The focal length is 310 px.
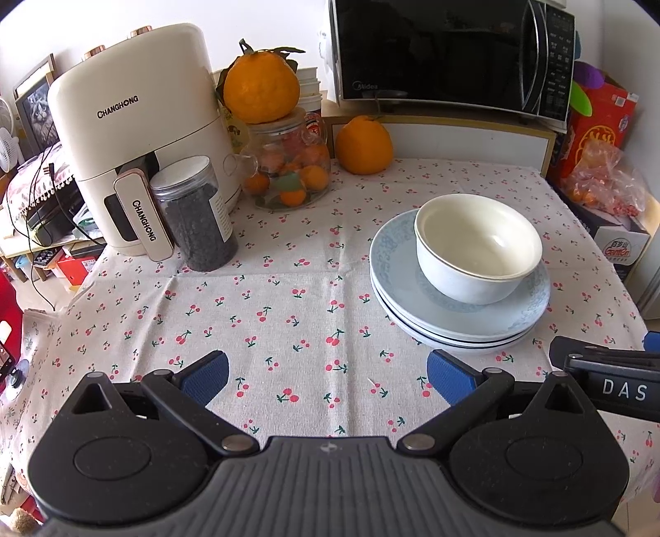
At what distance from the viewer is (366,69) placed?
0.386 m

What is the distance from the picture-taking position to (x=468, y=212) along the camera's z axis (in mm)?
260

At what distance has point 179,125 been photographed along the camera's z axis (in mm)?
284

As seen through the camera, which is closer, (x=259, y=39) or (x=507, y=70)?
(x=507, y=70)

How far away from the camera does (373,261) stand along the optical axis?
0.834 ft

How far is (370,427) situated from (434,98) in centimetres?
45.9

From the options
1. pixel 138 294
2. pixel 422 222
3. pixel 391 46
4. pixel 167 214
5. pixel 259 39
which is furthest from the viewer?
pixel 259 39

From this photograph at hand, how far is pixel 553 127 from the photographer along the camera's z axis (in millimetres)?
454

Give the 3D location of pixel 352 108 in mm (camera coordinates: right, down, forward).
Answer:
(40, -290, 503)

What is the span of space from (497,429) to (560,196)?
0.779m

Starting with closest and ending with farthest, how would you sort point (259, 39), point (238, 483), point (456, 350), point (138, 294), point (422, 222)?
point (238, 483) → point (456, 350) → point (422, 222) → point (138, 294) → point (259, 39)

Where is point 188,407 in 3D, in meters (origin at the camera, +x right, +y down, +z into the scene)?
(-0.038, 0.037, 0.070)

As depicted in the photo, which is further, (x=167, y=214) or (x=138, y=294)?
(x=138, y=294)

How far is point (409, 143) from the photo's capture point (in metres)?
0.504

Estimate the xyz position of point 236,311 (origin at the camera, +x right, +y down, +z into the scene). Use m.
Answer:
(-0.089, 0.040, 0.280)

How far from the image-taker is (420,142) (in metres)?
0.501

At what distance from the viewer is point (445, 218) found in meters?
0.257

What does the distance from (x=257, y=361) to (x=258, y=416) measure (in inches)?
1.95

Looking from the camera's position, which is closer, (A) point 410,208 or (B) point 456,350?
(B) point 456,350

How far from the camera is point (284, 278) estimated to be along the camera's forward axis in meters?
0.306

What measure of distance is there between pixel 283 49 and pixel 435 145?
32.1 cm

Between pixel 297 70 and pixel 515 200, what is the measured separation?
1.236 feet

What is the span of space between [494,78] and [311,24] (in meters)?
0.326
